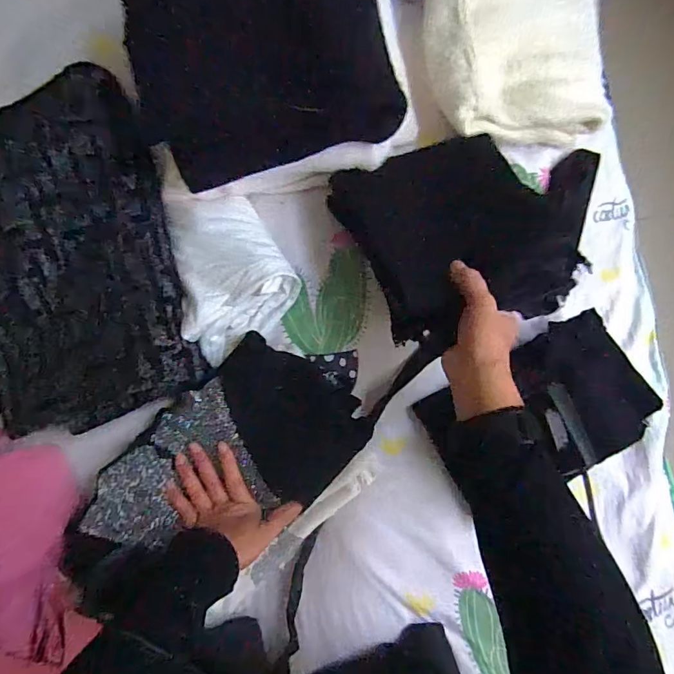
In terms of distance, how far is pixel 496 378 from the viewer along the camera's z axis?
1.209 feet

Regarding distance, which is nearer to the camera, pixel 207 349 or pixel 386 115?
pixel 386 115

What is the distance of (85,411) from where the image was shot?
540 mm

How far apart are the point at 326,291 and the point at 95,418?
30.8 centimetres

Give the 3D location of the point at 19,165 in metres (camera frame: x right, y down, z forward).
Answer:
(-0.369, -0.199, 0.549)

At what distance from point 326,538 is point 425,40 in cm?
61.6

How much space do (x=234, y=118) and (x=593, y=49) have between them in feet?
1.484

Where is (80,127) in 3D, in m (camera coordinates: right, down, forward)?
(-0.300, -0.246, 0.551)

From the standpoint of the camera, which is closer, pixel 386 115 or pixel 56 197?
pixel 386 115

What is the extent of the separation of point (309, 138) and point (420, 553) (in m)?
0.489

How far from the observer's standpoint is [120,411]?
1.784 ft

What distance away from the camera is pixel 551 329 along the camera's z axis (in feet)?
1.664

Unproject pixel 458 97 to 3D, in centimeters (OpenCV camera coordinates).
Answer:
(14.2, -27.8, 52.5)

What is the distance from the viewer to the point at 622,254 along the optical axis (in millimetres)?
571

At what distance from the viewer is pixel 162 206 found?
57.0cm

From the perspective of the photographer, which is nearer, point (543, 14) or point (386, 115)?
point (386, 115)

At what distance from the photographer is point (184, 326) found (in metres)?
0.534

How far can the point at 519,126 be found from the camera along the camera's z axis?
20.65 inches

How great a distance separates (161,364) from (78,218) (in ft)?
0.659

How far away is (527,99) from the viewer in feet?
1.697

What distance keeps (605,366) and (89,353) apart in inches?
22.95
